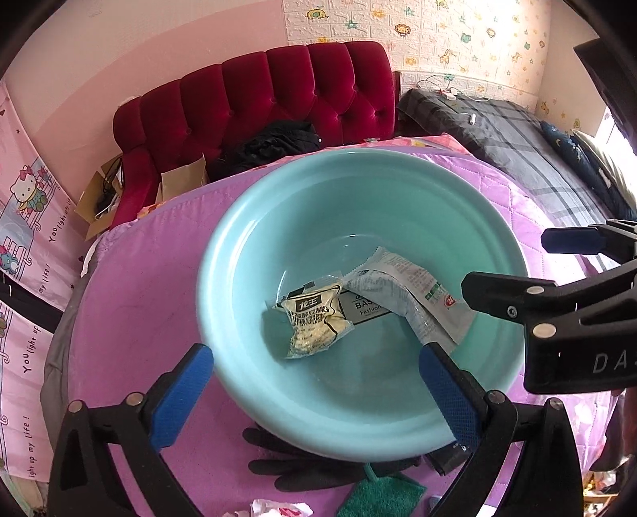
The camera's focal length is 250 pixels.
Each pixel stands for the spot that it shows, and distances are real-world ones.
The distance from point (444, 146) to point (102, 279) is 685 mm.
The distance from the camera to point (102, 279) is 281 mm.
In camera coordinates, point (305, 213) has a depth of 261 mm.
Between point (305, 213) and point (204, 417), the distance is 240 mm.
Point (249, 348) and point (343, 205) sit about 179 mm from each other.
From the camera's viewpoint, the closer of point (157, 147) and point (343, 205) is point (343, 205).
